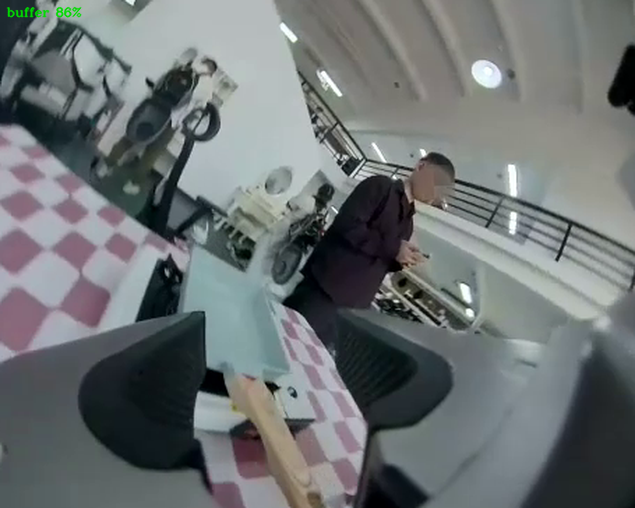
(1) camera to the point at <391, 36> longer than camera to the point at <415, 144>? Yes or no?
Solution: no
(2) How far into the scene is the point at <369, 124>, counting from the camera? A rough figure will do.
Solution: approx. 7.4 meters
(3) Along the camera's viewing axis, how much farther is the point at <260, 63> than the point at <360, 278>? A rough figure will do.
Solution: approx. 1.3 meters
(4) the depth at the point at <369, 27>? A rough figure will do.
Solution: approx. 4.0 meters
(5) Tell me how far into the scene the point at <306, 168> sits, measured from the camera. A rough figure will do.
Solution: approx. 3.8 meters
